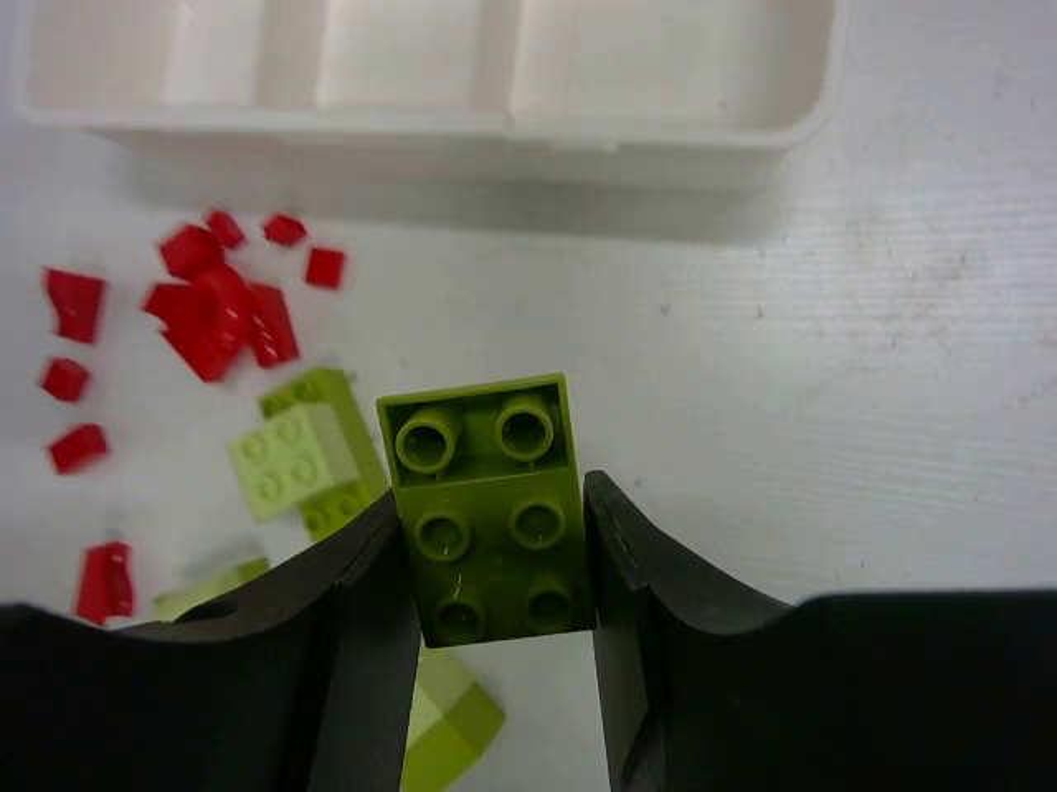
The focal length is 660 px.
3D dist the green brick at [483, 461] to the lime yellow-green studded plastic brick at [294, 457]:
13.8 cm.
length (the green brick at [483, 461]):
4.6 cm.
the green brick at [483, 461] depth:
11.9 cm.
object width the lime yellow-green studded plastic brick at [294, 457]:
4.1 cm.
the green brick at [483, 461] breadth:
3.1 cm.
